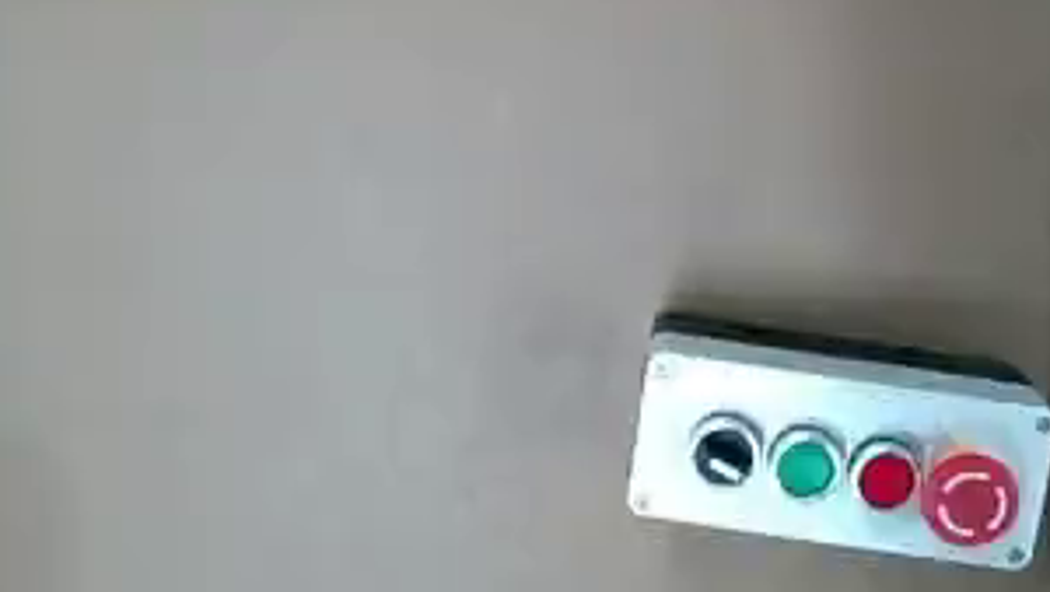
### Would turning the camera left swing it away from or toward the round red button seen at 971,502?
away from

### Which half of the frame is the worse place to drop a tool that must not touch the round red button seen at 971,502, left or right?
right

